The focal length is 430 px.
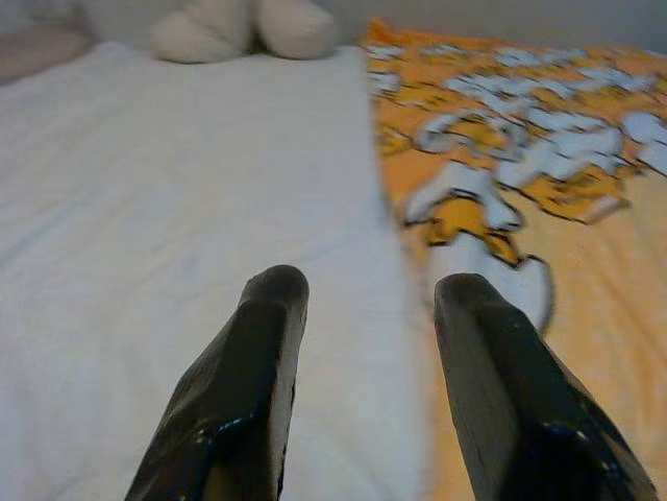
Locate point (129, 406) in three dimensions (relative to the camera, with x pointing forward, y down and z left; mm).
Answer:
(292, 105, 142)

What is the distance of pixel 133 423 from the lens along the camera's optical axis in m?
0.284

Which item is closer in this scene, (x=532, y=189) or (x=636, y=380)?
(x=636, y=380)

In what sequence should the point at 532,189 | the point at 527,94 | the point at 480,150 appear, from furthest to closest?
the point at 527,94 > the point at 480,150 > the point at 532,189

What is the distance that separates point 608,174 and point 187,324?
0.490 meters

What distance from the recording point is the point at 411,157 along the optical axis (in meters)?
0.557

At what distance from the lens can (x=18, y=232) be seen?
0.451 metres

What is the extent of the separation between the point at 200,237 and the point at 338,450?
26.6 centimetres

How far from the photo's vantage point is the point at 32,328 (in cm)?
34.3

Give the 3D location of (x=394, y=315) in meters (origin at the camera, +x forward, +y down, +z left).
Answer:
(0.349, 0.051, -0.047)

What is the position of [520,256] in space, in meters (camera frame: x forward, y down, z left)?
(0.371, 0.002, -0.160)

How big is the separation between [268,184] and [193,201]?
9.3cm

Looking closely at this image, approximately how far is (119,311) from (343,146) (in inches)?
15.18

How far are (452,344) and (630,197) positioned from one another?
469mm

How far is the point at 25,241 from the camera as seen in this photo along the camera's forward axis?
0.438m

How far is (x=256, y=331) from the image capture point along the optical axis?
0.234ft

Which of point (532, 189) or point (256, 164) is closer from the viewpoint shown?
point (532, 189)

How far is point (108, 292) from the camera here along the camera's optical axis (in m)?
0.375

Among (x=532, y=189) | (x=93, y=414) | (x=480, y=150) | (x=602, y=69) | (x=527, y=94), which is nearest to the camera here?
(x=93, y=414)

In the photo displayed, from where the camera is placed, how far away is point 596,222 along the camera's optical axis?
412 mm

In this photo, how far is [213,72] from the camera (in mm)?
952

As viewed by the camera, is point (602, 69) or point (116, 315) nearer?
point (116, 315)

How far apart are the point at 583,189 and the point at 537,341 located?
0.472 metres
